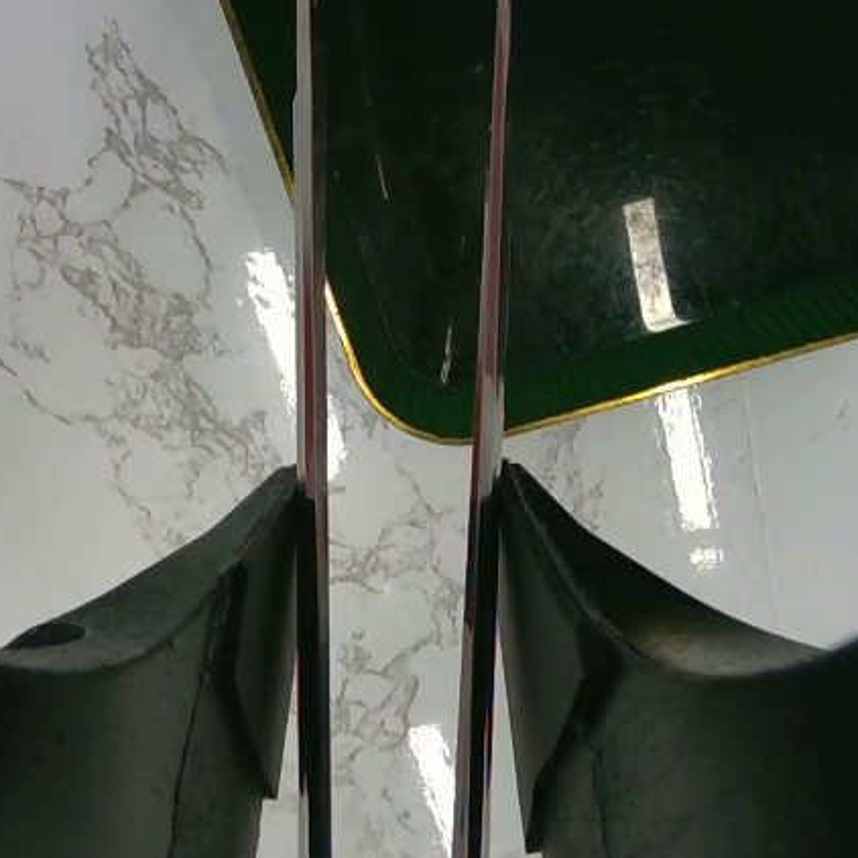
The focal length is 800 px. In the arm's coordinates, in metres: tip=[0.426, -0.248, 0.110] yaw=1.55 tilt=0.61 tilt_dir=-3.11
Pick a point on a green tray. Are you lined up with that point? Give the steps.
Green tray: at (775, 129)
Going straight down, the gripper lands at: (411, 371)
Error right in the image ≈ 0.099 m
Error up in the image ≈ 0.067 m
Image right, in the arm's axes = (cos(yaw), sin(yaw)) = (cos(1.55), sin(1.55)) = (0.021, 1.000)
Image up, in the arm's axes = (-sin(yaw), cos(yaw)) = (-1.000, 0.021)
Move = error right × image right + error up × image up = 0.099 × (0.021, 1.000) + 0.067 × (-1.000, 0.021) = (-0.065, 0.100) m
New position = tip + move = (0.426, -0.248) + (-0.065, 0.100) = (0.361, -0.148) m
Length of the move = √((-0.065)² + 0.100²) = 0.119 m
Lined up (within 0.02 m)? 0.119 ≥ 0.02, so no
